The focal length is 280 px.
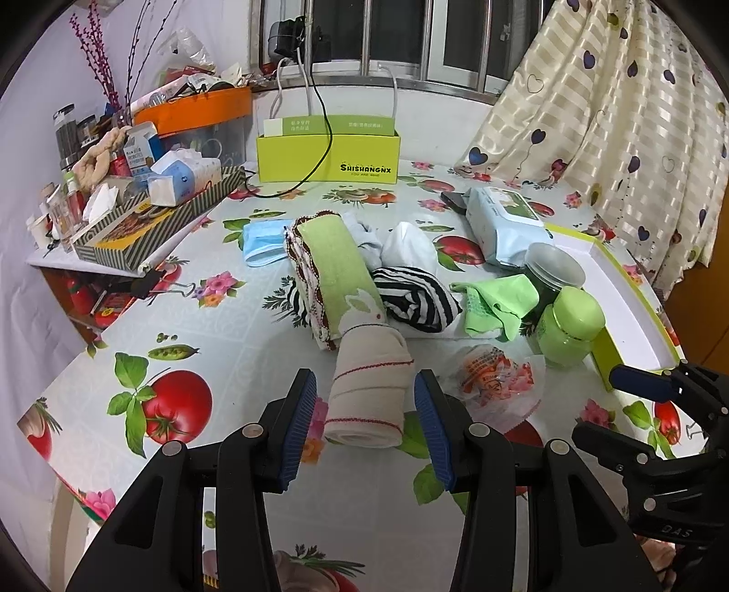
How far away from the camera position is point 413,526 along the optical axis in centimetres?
12.5

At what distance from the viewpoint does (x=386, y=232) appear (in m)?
0.356

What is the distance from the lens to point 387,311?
220 millimetres

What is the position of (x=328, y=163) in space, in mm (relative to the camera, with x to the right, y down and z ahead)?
(-64, -265, 472)

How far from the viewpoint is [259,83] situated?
0.484 meters

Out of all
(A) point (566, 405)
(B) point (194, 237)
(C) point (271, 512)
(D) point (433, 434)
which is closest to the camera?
(D) point (433, 434)

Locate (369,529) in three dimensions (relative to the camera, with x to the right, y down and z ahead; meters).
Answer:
(0.004, 0.129, 0.123)

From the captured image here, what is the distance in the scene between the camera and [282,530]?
11.9 cm

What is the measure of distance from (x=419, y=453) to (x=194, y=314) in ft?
0.758

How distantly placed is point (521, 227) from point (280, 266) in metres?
0.276

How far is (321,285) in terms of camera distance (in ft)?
0.675

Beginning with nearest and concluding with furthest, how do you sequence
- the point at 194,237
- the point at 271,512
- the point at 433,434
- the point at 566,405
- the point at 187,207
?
the point at 433,434
the point at 271,512
the point at 566,405
the point at 194,237
the point at 187,207

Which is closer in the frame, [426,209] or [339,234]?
[339,234]

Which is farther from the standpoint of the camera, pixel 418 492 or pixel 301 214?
pixel 301 214

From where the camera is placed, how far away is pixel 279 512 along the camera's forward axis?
0.128 m

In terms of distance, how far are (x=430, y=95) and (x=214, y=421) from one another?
0.715m

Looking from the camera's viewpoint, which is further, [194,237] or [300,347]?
[194,237]

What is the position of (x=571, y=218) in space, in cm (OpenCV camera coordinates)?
(46.1, -19.3, 47.1)

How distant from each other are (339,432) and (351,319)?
8.3 centimetres

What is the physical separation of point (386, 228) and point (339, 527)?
33.4 cm

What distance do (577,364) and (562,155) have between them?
23.50 inches

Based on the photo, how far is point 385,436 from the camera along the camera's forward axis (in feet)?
0.463

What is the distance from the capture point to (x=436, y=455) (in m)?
0.077
